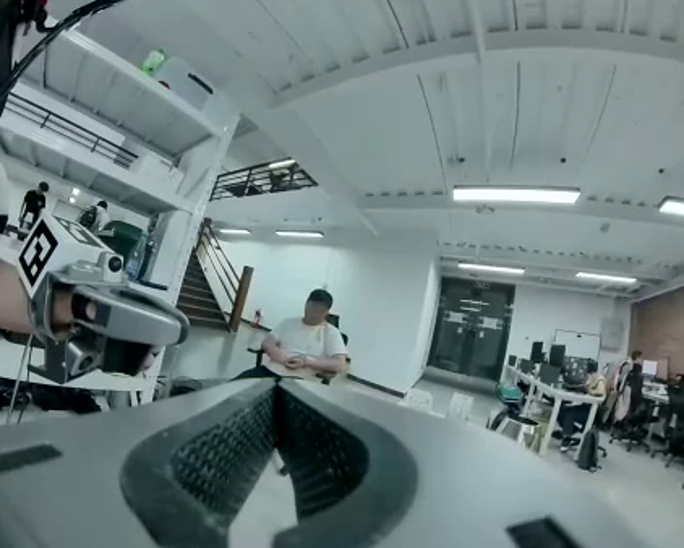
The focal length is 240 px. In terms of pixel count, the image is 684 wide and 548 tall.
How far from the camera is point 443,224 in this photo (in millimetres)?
4011

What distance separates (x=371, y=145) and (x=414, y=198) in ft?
3.60

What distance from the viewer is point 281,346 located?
5.973 feet

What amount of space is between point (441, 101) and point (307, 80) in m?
1.12

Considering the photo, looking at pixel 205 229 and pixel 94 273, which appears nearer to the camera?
pixel 94 273

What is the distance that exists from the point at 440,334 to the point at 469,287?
4.348 ft

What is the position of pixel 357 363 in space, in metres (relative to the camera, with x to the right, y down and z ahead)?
(0.316, 1.642, 4.418)

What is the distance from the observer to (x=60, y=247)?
11.9 centimetres

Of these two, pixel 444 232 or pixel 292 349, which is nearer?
pixel 292 349

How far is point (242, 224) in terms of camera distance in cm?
551.9

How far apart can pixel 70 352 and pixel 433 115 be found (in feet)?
8.25

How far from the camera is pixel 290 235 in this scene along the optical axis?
5.29 m

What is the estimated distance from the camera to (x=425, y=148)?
2.35 meters

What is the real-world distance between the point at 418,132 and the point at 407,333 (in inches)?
123.07

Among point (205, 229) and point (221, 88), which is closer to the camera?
point (221, 88)

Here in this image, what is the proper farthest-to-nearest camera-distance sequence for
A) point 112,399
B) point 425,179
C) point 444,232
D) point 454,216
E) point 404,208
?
point 444,232 → point 454,216 → point 404,208 → point 425,179 → point 112,399

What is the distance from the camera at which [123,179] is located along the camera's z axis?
2.050 ft

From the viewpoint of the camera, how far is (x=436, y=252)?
4.77 m

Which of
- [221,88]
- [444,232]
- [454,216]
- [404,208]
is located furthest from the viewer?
[444,232]

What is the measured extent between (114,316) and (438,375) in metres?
6.63

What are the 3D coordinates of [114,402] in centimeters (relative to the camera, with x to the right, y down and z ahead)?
(-130.9, 82.5, 97.0)

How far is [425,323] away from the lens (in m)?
4.70

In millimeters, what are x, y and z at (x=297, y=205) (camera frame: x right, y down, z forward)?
(-813, -1306, 4429)
